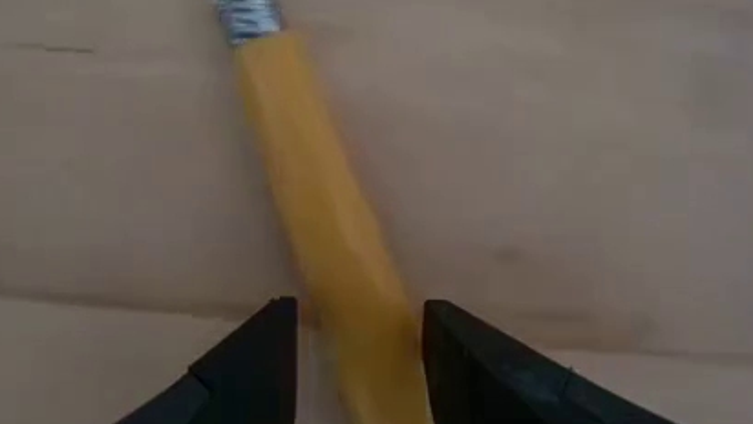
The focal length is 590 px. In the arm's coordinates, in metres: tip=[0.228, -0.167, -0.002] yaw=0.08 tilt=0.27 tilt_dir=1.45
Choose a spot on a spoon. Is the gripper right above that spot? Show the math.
Spoon: at (318, 205)
Spot straight below the gripper: (367, 328)
Error right in the picture ≈ -0.009 m
Error up in the picture ≈ 0.023 m
Picture right, in the arm's axes = (cos(yaw), sin(yaw)) = (cos(0.08), sin(0.08)) = (0.997, 0.080)
Picture up, in the arm's axes = (-sin(yaw), cos(yaw)) = (-0.080, 0.997)
Move = error right * picture right + error up * picture up = -0.009 * (0.997, 0.080) + 0.023 * (-0.080, 0.997) = (-0.011, 0.022) m
Target = tip + move = (0.228, -0.167) + (-0.011, 0.022) = (0.217, -0.145) m
Distance to move = sqrt((-0.011)^2 + 0.022^2) = 0.025 m
Lined up (within 0.02 m)? 0.025 >= 0.02, so no
